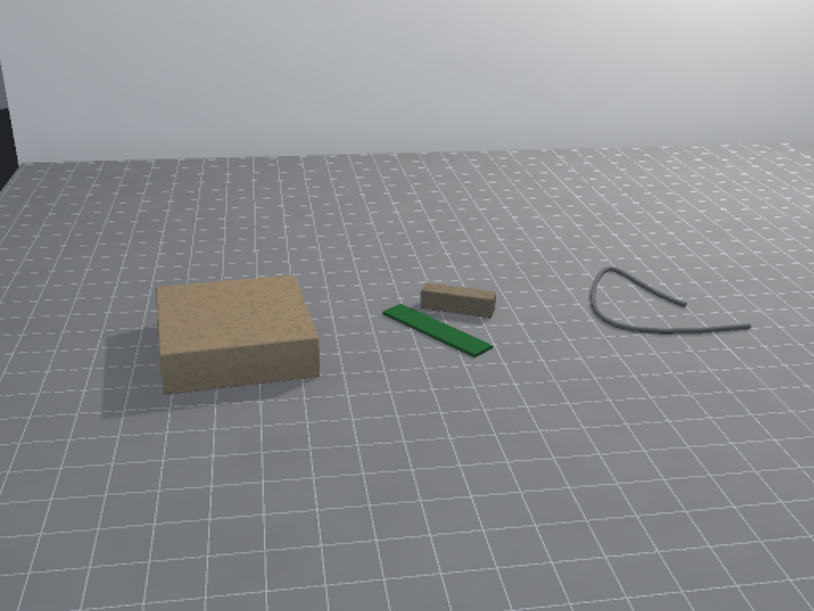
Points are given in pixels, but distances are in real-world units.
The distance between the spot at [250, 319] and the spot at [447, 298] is 18 cm.
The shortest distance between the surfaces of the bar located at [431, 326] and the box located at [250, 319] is 7 cm.
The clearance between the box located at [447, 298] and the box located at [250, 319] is 11 cm.
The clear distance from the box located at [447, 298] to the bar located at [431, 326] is 1 cm.
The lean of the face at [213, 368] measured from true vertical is 0°.
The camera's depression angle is 26°.
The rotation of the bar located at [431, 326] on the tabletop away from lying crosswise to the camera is 44°.
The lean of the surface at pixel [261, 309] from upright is 90°.
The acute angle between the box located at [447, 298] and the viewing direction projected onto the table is 75°.
